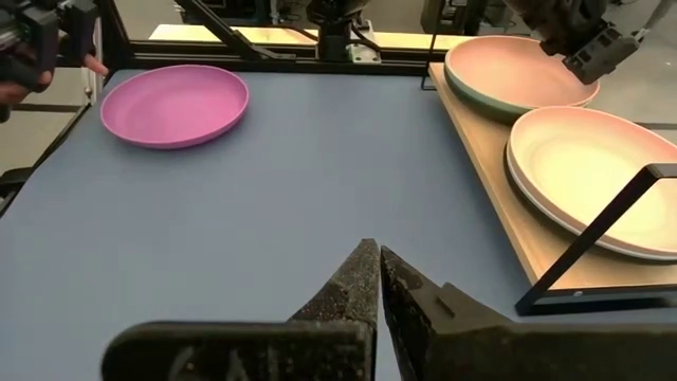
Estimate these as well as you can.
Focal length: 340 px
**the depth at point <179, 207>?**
Estimated at 37.5 cm.

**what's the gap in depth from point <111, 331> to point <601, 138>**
It's 8.2 cm farther away.

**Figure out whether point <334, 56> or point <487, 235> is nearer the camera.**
Point <487, 235> sits closer.

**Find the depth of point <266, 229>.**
The depth is 36.4 cm.

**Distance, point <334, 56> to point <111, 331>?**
Around 49.1 cm.

